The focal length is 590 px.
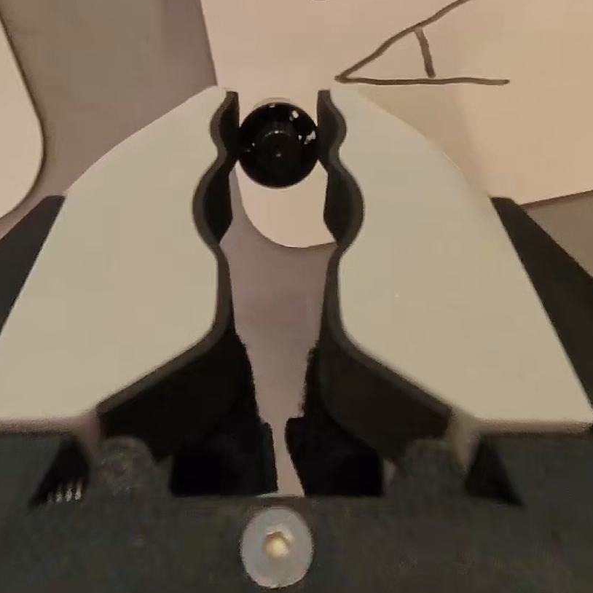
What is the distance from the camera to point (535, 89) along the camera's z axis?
0.205m

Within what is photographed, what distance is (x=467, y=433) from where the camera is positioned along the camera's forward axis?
6.8cm

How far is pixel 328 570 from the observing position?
0.182 ft

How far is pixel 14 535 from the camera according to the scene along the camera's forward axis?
5.6 centimetres

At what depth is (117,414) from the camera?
68mm

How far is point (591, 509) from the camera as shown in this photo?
6.3cm
